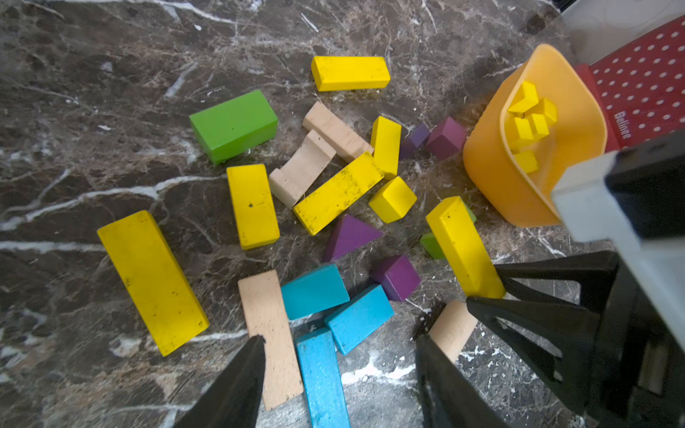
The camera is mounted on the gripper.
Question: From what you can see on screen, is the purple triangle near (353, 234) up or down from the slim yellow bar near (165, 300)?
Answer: Up.

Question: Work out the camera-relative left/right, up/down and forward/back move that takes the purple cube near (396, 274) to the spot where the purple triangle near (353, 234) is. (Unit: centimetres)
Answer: 3.9 cm left / 3.4 cm up / 0.8 cm back.

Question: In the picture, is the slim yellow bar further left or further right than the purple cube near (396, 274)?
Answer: Left.

